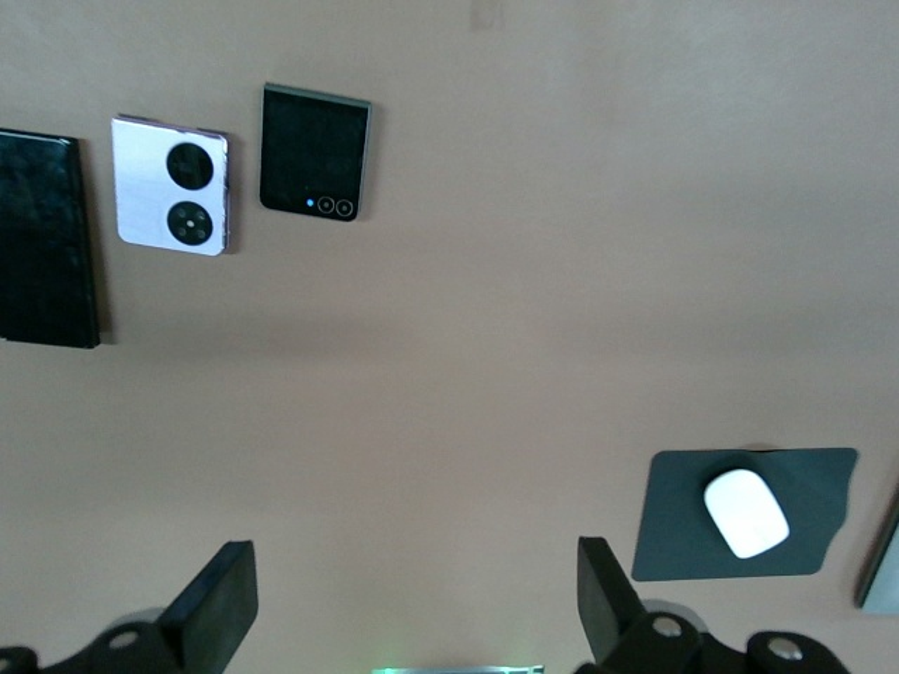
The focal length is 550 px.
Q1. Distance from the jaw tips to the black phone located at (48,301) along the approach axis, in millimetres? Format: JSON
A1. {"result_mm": 254}

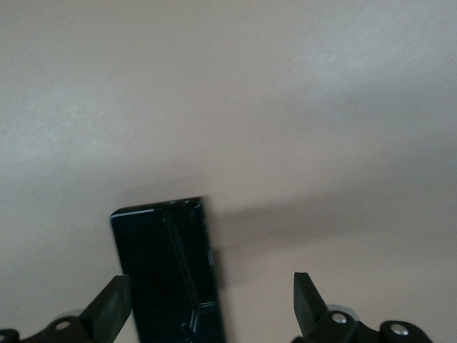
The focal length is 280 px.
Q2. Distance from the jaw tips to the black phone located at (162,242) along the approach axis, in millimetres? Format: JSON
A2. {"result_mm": 46}

